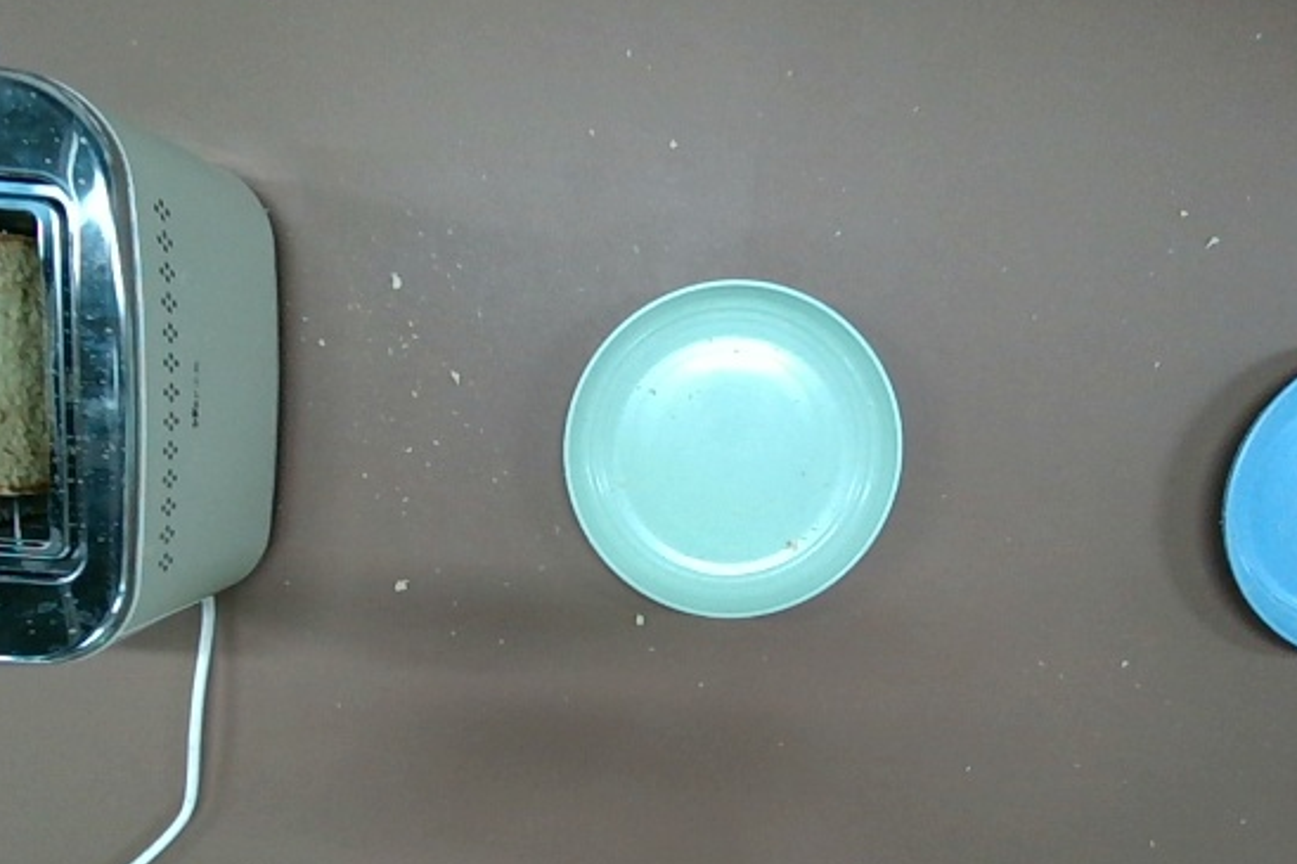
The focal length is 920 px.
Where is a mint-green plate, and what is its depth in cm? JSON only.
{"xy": [737, 420], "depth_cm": 55.6}
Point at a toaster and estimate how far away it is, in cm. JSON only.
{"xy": [157, 247], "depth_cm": 39.7}
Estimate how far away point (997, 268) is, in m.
0.54
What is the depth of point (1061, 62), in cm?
52.4
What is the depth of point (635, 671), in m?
0.59
